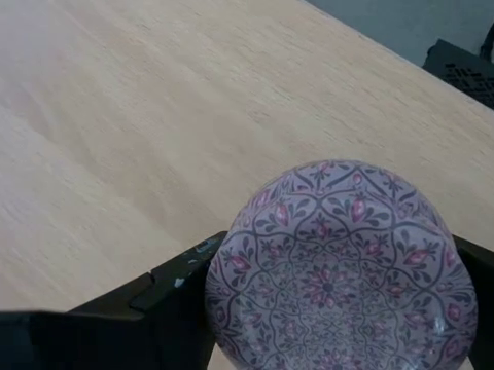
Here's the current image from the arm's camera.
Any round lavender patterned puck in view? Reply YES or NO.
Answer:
YES
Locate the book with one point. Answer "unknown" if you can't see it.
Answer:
unknown
